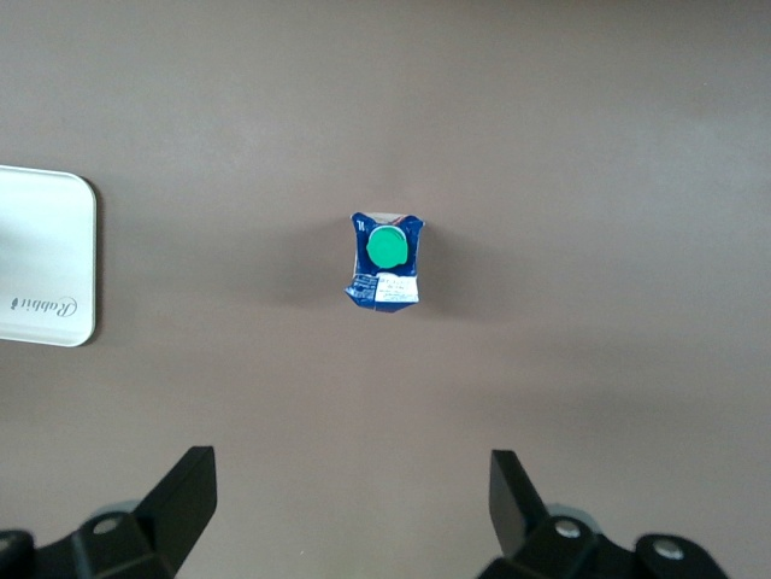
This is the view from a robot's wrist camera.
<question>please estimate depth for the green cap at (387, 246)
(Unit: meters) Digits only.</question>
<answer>0.373</answer>
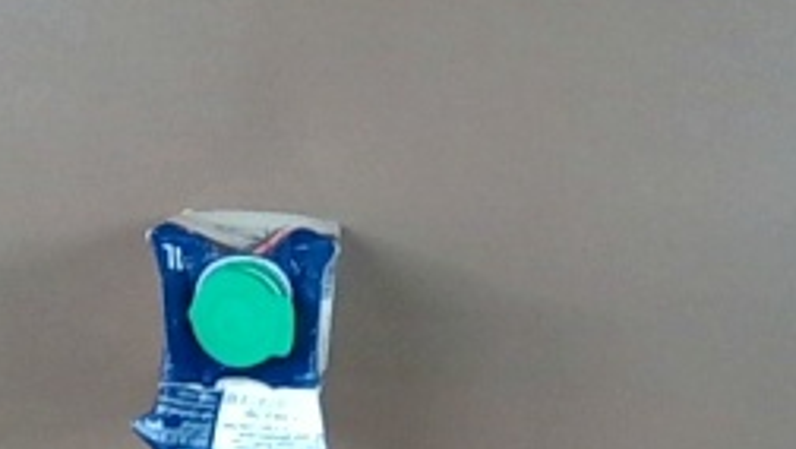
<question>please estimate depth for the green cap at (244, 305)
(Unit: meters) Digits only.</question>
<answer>0.378</answer>
